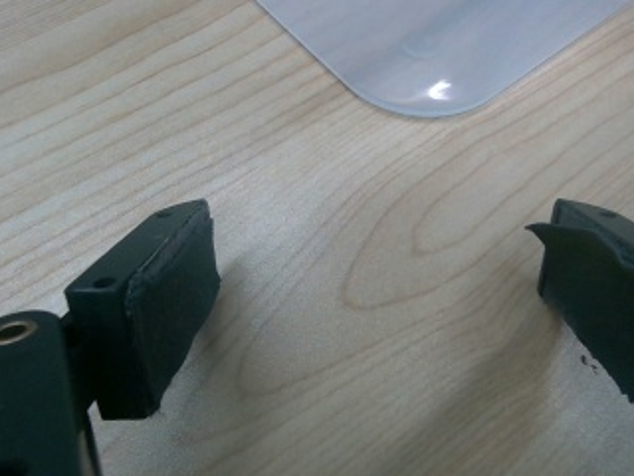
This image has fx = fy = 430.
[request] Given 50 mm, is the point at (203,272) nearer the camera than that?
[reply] no
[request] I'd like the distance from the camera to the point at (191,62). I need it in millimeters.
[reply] About 136 mm from the camera.
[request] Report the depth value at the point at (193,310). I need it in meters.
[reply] 0.083 m.
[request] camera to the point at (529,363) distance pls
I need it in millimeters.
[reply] Estimated at 94 mm.
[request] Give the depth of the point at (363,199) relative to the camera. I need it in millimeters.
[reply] Estimated at 113 mm.
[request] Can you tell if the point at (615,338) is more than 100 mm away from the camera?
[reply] no
